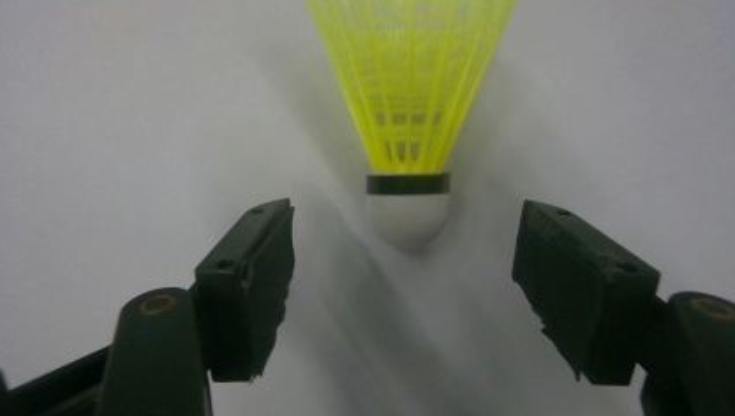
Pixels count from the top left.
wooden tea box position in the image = not in view
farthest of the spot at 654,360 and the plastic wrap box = not in view
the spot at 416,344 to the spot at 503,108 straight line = 9.5 cm
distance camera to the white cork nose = 11.5 cm
